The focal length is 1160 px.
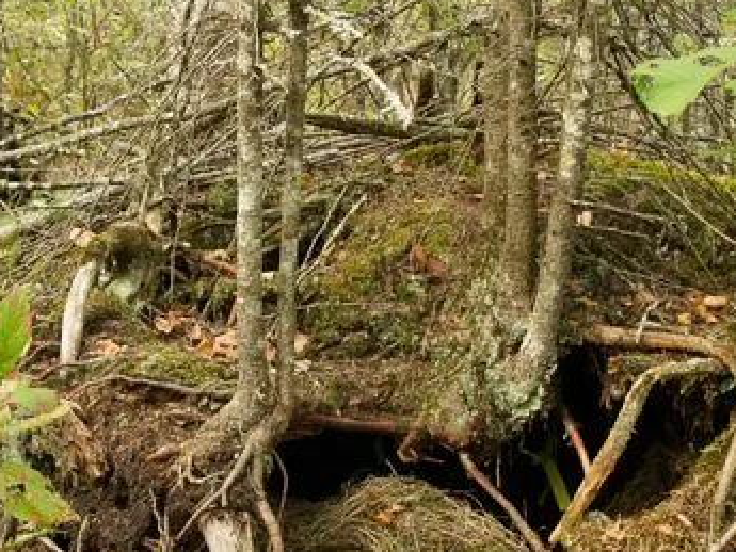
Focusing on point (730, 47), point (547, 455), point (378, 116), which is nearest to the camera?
point (730, 47)

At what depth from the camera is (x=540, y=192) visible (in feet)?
15.8

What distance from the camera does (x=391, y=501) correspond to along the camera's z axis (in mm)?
4289

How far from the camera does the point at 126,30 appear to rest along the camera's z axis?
7.18 metres

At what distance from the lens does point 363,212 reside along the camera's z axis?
510 cm

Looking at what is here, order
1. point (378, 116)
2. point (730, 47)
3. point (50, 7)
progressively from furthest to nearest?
point (50, 7)
point (378, 116)
point (730, 47)

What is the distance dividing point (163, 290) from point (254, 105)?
5.02 ft

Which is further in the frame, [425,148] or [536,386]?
[425,148]

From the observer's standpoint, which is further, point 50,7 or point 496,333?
point 50,7

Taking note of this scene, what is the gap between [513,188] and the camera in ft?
14.0

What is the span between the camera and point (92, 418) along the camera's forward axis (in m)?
4.11

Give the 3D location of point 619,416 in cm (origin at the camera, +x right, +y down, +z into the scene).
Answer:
(91, 51, 420)

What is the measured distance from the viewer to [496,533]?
13.7 feet

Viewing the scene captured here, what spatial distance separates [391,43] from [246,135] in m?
2.04

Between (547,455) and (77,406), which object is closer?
(77,406)

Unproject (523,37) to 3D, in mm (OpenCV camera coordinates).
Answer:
(543, -833, 4166)

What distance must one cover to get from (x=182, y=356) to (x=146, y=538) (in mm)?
766

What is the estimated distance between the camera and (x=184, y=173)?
16.2 ft

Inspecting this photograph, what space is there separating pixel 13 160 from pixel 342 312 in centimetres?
228

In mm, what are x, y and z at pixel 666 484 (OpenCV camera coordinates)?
(1126, 790, 4375)

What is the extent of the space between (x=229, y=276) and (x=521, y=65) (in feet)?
4.94

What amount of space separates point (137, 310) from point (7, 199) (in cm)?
183

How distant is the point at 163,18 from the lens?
17.0 ft
